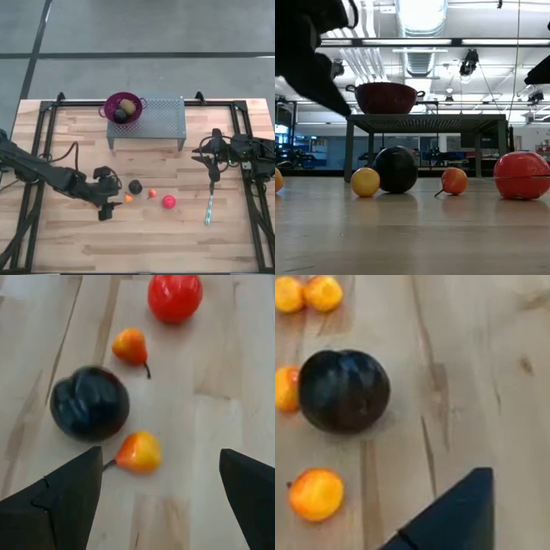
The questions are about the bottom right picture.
[INFO] depth reading for the surface at column 318, row 360 (cm): 35
[INFO] the surface at column 486, row 407 distance to camera (cm): 37
[INFO] point-to-point distance the surface at column 387, row 357–the surface at column 408, row 491 (cm): 14
[INFO] estimated depth of the surface at column 408, row 491 (cm): 33
